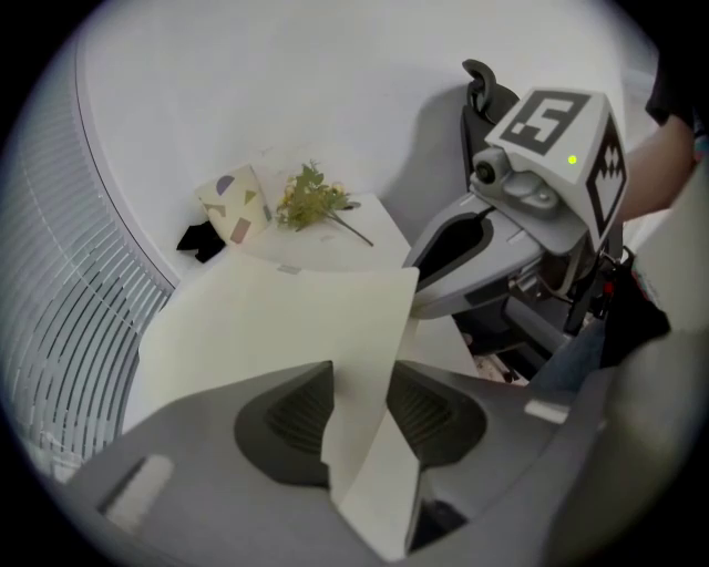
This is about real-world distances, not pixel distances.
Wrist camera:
Calculate the distance from the spot at <506, 234> to the spot at <381, 226>. A rough figure will do.

299 mm

Taking depth into account, what's the distance between the spot at <274, 156> and the spot at <329, 138>? A rough figure will do.

173 mm

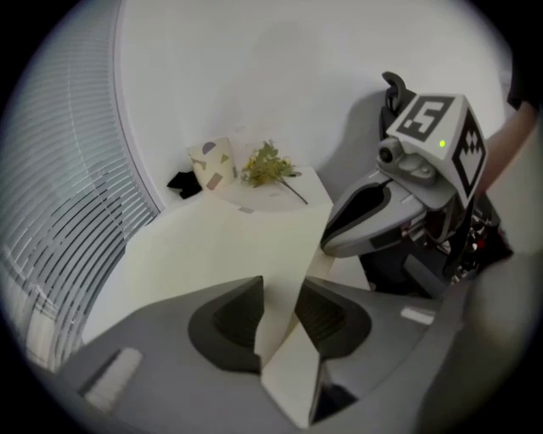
Calculate the distance from the spot at <343, 158> to the spot at <245, 185>. A rough figure will do.

465 mm

Taking depth into account, what's the distance between the spot at <226, 135> and the spot at <337, 113>? A rough figure will do.

488 mm

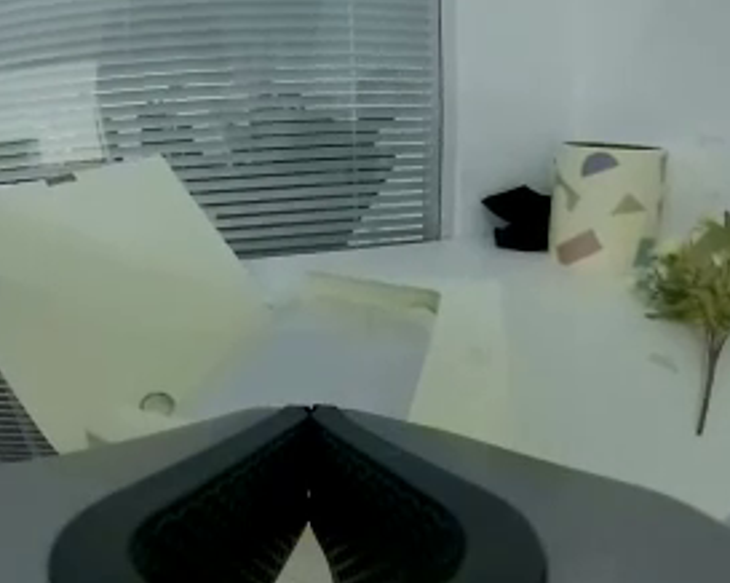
Calculate the distance from the spot at <648, 485> to the spot at <156, 477>. A rough figure will do.

312 mm

Taking depth into account, what's the distance between the spot at <94, 70> and the spot at <605, 399>? A rough figure will do.

807 mm

